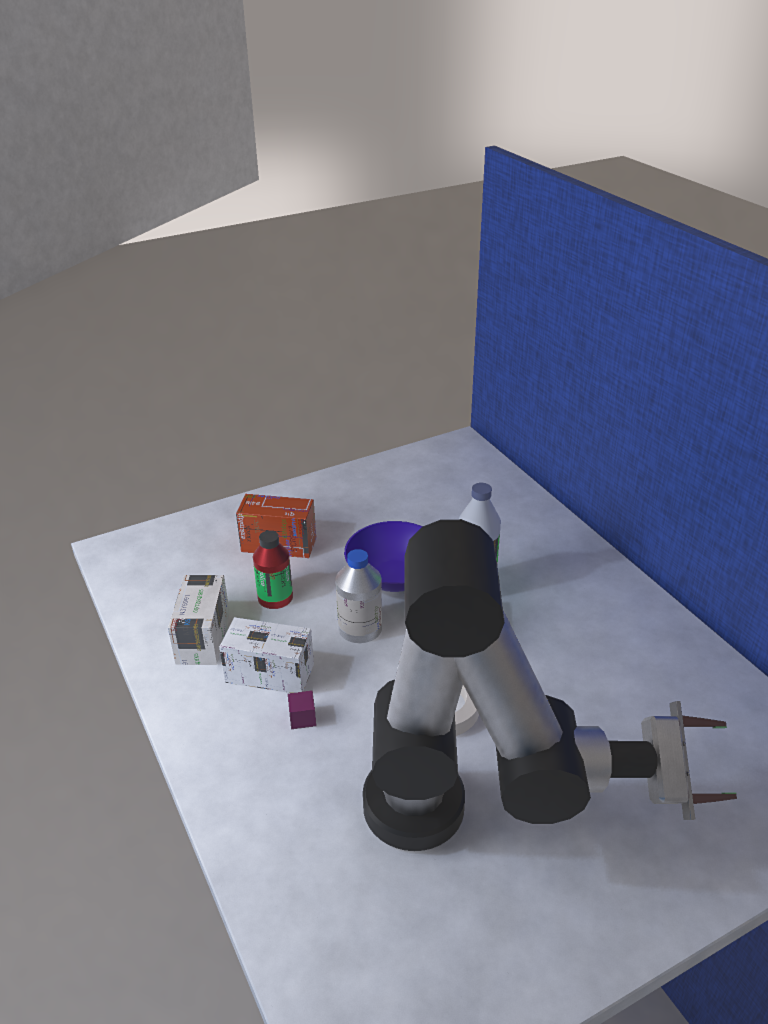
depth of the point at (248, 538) 1.55 metres
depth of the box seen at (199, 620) 1.32 metres
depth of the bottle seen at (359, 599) 1.34 metres
